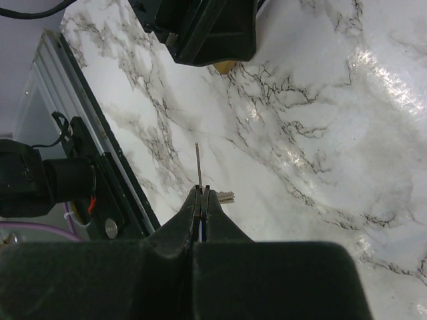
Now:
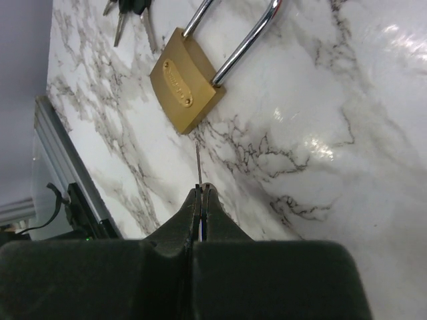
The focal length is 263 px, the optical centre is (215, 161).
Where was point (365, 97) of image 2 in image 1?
[363, 55]
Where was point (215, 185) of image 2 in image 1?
[238, 115]
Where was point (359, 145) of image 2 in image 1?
[354, 86]
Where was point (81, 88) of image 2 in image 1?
[109, 26]
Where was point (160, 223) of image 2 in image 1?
[175, 149]
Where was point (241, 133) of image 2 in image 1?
[268, 74]
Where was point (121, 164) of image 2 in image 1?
[143, 98]
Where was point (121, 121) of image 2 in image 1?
[151, 60]
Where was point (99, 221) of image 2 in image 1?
[102, 153]
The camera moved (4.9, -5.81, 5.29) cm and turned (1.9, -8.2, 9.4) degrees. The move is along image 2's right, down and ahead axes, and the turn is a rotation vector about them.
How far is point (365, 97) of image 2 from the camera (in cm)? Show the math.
In image 1: (363, 55)
Lens distortion: small
Corrected for the turn = (363, 55) rotated by (-1.9, 8.2, -9.4) degrees = (393, 28)
Disparity in y = 28 - 97 = -69 px
Pixels from centre = 28 - 161 = -133 px
Depth = (focal length · move down - pixels from centre · move ahead) / disparity = (263 · (-5.81) - (-133) · 5.29) / (-69) = (-1528.03 - (-703.57)) / (-69) = -824.46 / (-69) = 11.9 cm
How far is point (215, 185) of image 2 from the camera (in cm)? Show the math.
In image 1: (238, 115)
Lens distortion: small
Corrected for the turn = (238, 115) rotated by (-1.9, 8.2, -9.4) degrees = (269, 117)
Disparity in y = 117 - 185 = -68 px
Pixels from centre = 117 - 161 = -44 px
Depth = (focal length · move down - pixels from centre · move ahead) / disparity = (263 · (-5.81) - (-44) · 5.29) / (-68) = (-1528.03 - (-232.76)) / (-68) = -1295.27 / (-68) = 19.0 cm
